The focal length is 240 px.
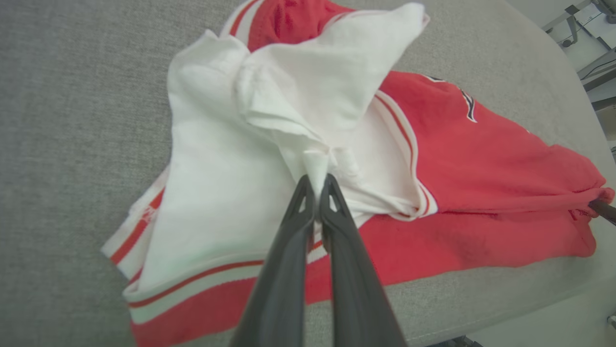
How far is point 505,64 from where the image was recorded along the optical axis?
25.0cm

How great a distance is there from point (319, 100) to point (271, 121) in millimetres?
26

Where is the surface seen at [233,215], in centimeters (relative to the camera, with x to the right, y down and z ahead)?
(-3.4, 1.9, 11.1)

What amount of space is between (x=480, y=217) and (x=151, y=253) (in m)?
0.21

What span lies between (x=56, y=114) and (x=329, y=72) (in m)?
0.12

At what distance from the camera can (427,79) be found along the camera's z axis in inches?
6.48

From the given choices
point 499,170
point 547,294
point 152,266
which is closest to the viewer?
point 152,266

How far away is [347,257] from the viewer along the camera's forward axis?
0.220 feet

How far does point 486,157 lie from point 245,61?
0.20 m

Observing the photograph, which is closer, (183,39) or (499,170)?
(183,39)

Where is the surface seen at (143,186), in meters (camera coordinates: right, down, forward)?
(-0.072, 0.006, 0.103)

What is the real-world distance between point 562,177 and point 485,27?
0.18 m

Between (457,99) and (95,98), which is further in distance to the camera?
(457,99)

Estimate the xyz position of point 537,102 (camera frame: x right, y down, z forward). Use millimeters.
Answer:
(268, -82, 264)

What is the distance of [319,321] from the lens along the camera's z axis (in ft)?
0.43

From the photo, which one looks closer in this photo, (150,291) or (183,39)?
(150,291)

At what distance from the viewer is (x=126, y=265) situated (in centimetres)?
9.8

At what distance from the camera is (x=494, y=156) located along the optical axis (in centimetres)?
19.5

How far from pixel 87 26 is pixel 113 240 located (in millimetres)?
99

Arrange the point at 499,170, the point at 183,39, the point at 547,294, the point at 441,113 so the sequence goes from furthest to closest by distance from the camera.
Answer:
the point at 547,294, the point at 499,170, the point at 441,113, the point at 183,39

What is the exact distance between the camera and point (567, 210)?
22.9 centimetres

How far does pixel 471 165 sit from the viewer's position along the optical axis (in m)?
0.18

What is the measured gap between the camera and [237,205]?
112 mm
